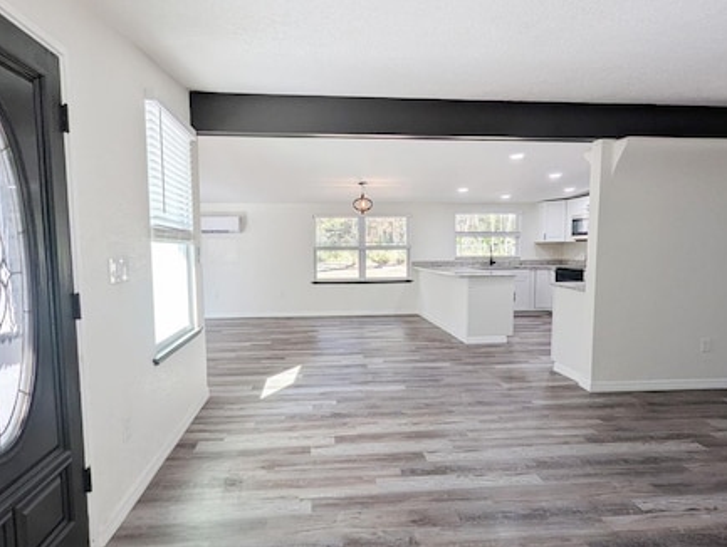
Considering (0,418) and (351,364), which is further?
(351,364)

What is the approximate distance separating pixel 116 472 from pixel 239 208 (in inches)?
257

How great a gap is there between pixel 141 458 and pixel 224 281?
603cm

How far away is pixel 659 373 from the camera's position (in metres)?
4.07

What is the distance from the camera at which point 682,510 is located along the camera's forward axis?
7.29 ft

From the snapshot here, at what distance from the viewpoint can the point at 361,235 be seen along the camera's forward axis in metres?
8.46

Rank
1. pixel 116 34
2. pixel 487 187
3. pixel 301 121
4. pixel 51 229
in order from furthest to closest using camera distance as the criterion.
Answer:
pixel 487 187 → pixel 301 121 → pixel 116 34 → pixel 51 229

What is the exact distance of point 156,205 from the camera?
8.71ft

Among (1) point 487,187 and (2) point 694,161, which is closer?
(2) point 694,161

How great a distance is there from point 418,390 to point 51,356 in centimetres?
314

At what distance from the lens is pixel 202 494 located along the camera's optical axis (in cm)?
231

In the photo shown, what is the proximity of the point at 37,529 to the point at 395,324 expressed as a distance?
6.20 m

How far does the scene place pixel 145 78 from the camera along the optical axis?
96.6 inches

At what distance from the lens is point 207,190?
6.95m

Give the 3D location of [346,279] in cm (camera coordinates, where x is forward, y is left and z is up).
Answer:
(843, 36, -13)

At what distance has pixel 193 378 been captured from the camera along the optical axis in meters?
3.34

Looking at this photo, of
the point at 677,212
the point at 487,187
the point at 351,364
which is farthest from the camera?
the point at 487,187

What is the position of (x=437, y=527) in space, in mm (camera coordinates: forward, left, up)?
(2045, -352, -1239)

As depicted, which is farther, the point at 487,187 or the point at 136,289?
the point at 487,187

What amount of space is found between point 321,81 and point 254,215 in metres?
5.48

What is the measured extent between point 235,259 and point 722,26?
24.1 feet

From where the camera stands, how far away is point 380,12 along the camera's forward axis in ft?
6.68

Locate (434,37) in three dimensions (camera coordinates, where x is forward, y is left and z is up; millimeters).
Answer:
(2318, -368, 1255)
